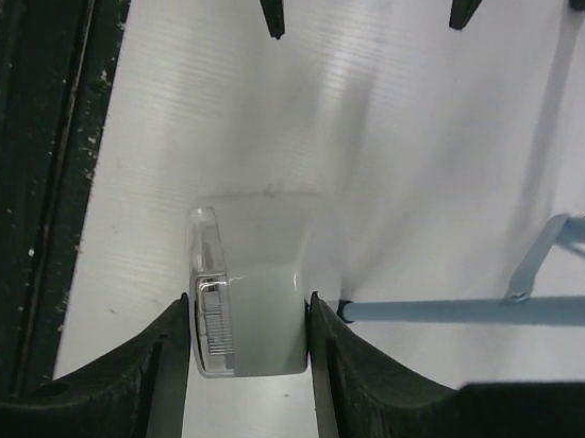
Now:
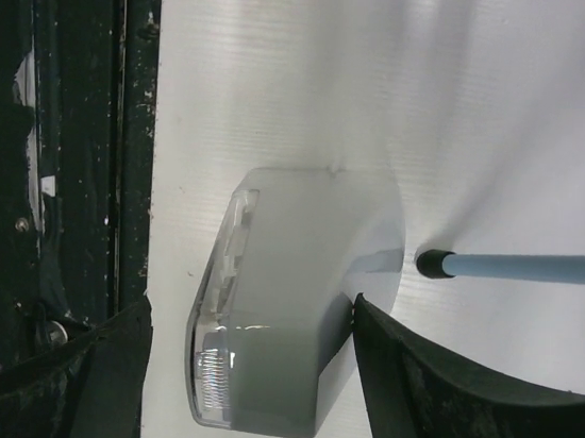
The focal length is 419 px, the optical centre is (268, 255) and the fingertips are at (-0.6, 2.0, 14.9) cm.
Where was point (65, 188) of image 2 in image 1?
out of view
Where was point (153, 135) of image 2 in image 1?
[92, 177]
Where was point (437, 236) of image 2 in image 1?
[343, 286]
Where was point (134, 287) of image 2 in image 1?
[49, 322]
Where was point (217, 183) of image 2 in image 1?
[149, 225]
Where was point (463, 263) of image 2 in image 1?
[361, 307]
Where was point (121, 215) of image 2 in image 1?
[47, 249]
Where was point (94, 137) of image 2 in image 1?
[31, 171]
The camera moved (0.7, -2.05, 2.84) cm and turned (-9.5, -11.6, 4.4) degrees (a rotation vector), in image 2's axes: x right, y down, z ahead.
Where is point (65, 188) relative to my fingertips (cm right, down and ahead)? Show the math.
Match in image 1: out of view, so can't triangulate
Depth: about 33.3 cm
Right of the camera: about -16.3 cm
Down from the camera: about -5.3 cm
From the fingertips = (right, down, depth) - fingertips = (-16.3, -5.3, 33.3) - (-0.6, 2.0, 14.9) = (-15.7, -7.3, 18.4) cm
Is that point where the fingertips would close? no
